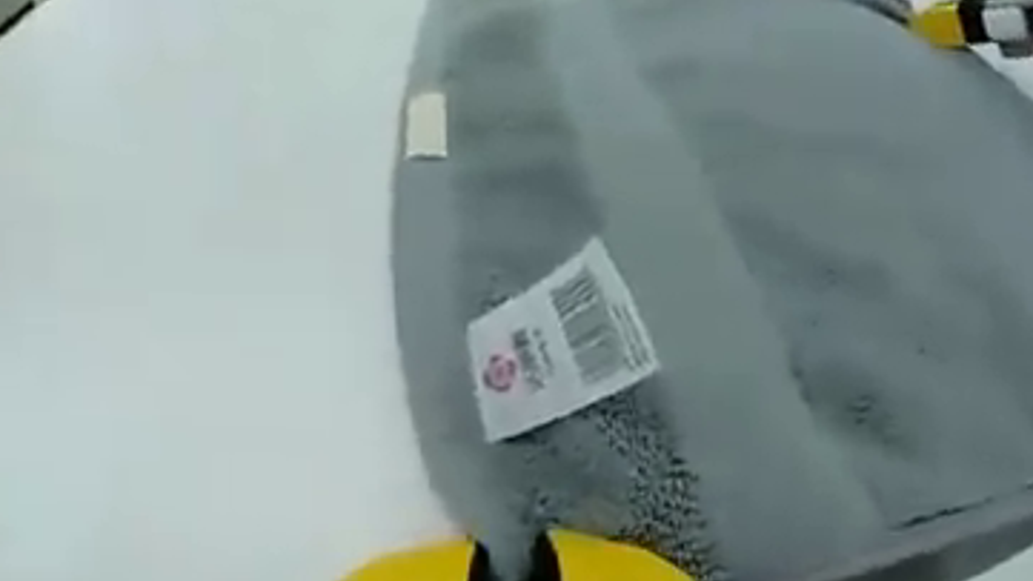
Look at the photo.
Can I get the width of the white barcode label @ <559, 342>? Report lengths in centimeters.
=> 5
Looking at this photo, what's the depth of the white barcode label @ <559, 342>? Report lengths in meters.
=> 0.15
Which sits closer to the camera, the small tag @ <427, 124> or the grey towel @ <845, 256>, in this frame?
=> grey towel
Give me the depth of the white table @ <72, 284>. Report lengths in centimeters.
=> 17
